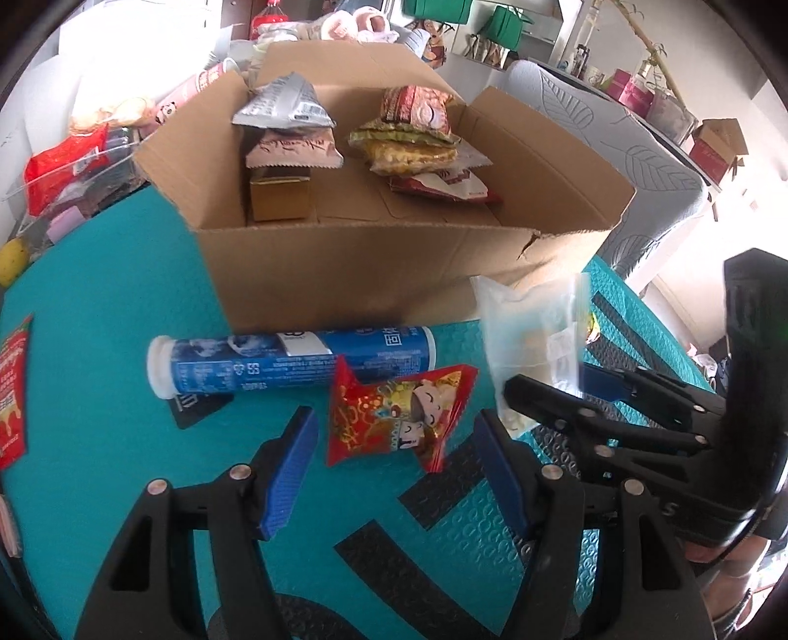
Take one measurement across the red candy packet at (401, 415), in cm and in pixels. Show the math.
Actual size ≈ 5.7 cm
Endpoints: (329, 412), (459, 419)
Size in pixels = sqrt((459 - 329)^2 + (419 - 412)^2) = 130 px
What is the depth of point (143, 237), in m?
0.184
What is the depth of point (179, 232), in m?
0.193
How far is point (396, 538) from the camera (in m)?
0.119
